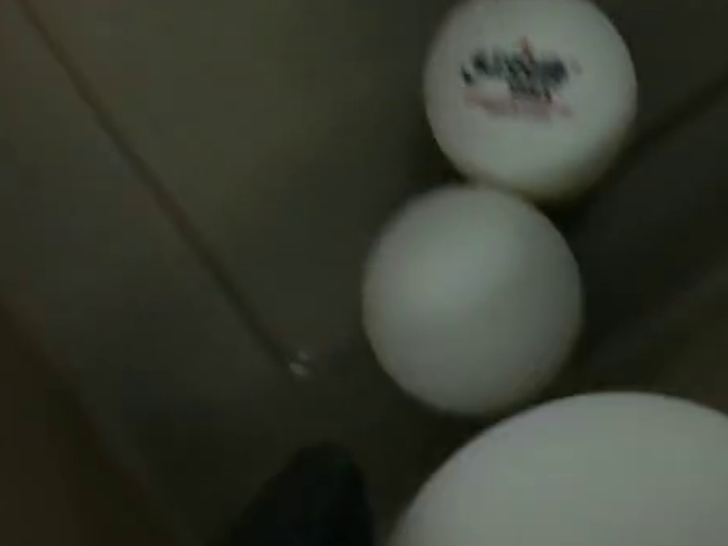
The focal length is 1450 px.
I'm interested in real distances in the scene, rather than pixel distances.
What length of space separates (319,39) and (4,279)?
71mm

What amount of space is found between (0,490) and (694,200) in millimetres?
142

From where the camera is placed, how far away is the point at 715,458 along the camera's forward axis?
10.9 centimetres

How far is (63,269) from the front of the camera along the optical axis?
0.874ft

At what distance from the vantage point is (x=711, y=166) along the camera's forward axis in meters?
0.284

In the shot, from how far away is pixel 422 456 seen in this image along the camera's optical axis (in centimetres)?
26.9

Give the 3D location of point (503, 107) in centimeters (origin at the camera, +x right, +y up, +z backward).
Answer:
(2.4, 2.9, -24.8)

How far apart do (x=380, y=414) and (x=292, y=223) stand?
0.038 meters

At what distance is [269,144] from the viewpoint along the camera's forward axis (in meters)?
0.272

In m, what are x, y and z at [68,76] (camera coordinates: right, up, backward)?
(-0.052, 0.036, -0.271)

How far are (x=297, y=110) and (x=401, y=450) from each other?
0.066 m

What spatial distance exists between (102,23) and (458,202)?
77 millimetres

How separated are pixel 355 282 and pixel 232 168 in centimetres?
3.0

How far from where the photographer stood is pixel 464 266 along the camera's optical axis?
0.237m

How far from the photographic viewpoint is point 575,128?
24.8 cm

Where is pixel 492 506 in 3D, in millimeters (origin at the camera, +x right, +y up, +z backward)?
(9, -17, -109)

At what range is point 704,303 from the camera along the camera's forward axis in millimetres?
275

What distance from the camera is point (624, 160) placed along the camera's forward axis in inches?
11.15
